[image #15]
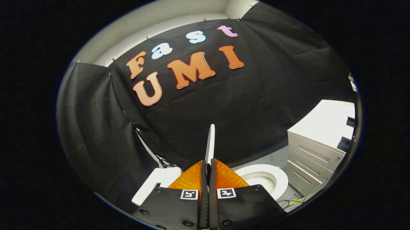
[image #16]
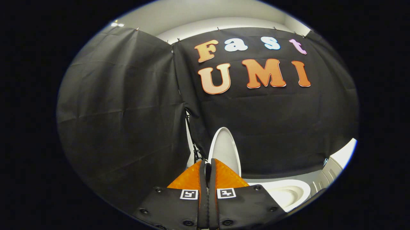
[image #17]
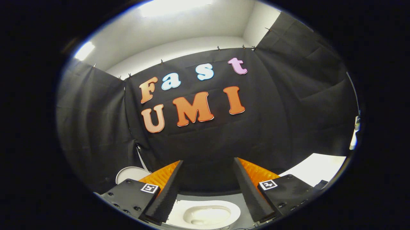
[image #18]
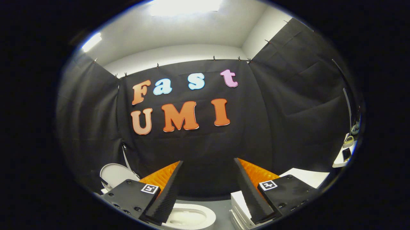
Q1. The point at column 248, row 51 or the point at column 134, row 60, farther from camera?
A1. point at column 248, row 51

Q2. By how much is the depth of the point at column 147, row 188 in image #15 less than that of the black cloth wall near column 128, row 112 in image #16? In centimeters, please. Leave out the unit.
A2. 29.1

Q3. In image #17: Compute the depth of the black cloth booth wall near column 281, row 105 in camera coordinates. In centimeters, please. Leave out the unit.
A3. 99.2

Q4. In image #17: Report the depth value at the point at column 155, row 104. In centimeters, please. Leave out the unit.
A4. 117.4

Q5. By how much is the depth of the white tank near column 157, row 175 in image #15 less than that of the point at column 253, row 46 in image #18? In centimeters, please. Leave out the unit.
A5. 141.0

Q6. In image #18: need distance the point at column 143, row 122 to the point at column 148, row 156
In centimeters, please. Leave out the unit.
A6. 50.4

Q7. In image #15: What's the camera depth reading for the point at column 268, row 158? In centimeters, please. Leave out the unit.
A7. 109.0

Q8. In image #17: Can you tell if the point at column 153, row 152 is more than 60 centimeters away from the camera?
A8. yep

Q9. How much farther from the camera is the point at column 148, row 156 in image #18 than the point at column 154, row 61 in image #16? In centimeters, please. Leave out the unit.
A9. 22.2

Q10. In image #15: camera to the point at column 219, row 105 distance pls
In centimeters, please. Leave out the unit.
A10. 100.7

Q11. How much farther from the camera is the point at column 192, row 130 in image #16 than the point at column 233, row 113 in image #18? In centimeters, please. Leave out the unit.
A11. 20.8

